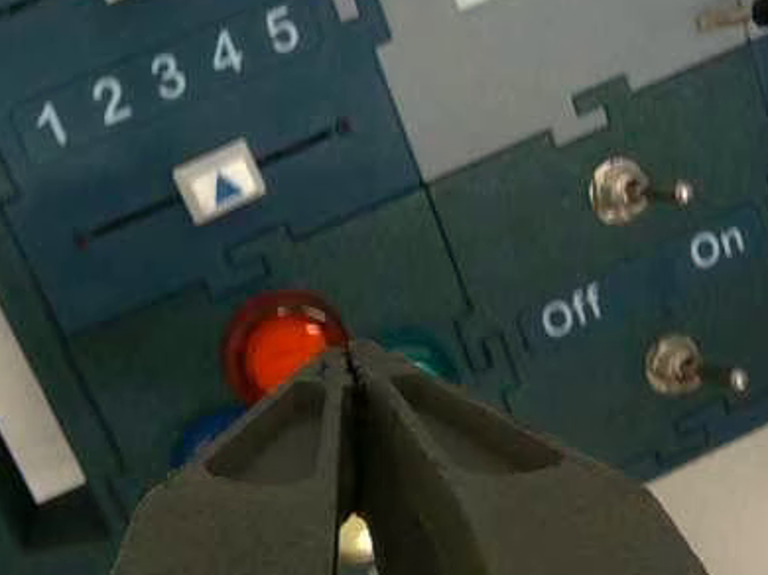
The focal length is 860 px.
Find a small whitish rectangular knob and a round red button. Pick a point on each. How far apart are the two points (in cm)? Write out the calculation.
Small whitish rectangular knob: at (221, 182), depth ≈ 20.9 cm
Round red button: at (286, 343), depth ≈ 21.2 cm
Offset across the image ≈ 4.3 cm
Depth offset = 21.2 - 20.9 = 0.3 cm
Straight-line distance = √(offset across the image² + depth offset²) = √(4.3² + 0.3²) = 4.3 cm
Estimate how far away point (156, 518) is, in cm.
7.9
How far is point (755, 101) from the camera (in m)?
0.234
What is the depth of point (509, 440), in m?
0.096
